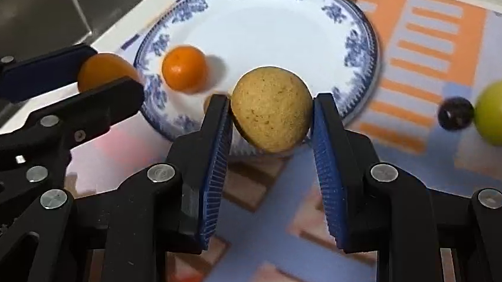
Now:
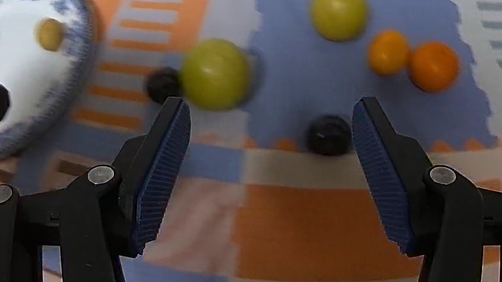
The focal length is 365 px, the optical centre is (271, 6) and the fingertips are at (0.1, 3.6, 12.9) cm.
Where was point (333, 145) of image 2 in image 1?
out of view
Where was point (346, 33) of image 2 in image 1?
out of view
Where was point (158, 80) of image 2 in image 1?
[454, 108]
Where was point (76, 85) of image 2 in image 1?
[362, 97]
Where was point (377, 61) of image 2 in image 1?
out of view
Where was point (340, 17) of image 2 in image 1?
out of view
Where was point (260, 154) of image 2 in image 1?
out of view
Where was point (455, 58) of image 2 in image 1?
out of view
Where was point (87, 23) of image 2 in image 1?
[368, 35]
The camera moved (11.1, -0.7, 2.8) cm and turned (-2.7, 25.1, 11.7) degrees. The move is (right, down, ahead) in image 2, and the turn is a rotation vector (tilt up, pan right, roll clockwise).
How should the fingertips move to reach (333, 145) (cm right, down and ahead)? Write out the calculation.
Same point in image 1: out of view, so can't triangulate
Depth by eye ≈ 21.3 cm
Right of the camera ≈ 3.8 cm
Down from the camera ≈ 8.6 cm
Offset = (right, down, depth) − fingertips = (3.8, 8.6, 21.3) − (0.1, 3.6, 12.9) = (3.7, 5.0, 8.4) cm
If I closed now, would that point be between the fingertips? no
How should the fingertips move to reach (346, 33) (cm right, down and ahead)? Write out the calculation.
Same point in image 1: out of view, so can't triangulate
Depth by eye ≈ 28.2 cm
Right of the camera = (x − centre x) × depth ÷ focal length = (346 − 271) × 28.2 ÷ 365 = 5.8 cm
Down from the camera = (y − centre y) × depth ÷ focal length = (33 − 6) × 28.2 ÷ 365 = 2.1 cm
Offset = (right, down, depth) − fingertips = (5.8, 2.1, 28.2) − (0.1, 3.6, 12.9) = (5.7, -1.5, 15.3) cm
If I closed now, would that point be between the fingertips? no
